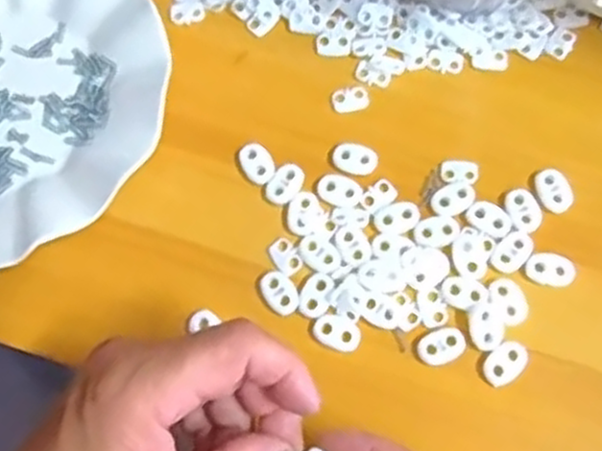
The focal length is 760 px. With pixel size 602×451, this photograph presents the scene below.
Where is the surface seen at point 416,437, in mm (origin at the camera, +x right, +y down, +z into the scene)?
(53, 98, 352)

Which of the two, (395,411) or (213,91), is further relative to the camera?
(213,91)

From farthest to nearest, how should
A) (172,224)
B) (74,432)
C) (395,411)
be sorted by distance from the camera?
1. (172,224)
2. (395,411)
3. (74,432)

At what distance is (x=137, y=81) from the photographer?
0.40m

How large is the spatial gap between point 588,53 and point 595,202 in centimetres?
8.5

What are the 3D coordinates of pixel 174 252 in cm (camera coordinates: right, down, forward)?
(-6.4, 1.4, 38.7)

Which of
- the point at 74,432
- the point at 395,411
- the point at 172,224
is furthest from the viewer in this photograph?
the point at 172,224

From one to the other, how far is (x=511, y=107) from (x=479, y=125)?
20mm

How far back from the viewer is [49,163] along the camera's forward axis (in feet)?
1.31

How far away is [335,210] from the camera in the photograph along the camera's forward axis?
1.255 feet

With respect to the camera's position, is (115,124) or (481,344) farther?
(115,124)

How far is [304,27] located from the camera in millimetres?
414

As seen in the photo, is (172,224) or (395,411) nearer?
(395,411)

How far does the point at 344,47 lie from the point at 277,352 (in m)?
0.19

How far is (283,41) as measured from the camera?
414mm

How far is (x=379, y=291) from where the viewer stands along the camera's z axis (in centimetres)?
36.8

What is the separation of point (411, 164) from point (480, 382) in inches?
4.48

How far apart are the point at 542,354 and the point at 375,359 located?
0.259 feet

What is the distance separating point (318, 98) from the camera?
1.329 ft

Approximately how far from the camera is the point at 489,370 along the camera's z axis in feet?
1.17

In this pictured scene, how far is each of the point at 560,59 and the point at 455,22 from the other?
0.195ft

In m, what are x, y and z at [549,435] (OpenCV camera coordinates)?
(0.114, 0.096, 0.347)

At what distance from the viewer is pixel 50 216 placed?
37.8 centimetres
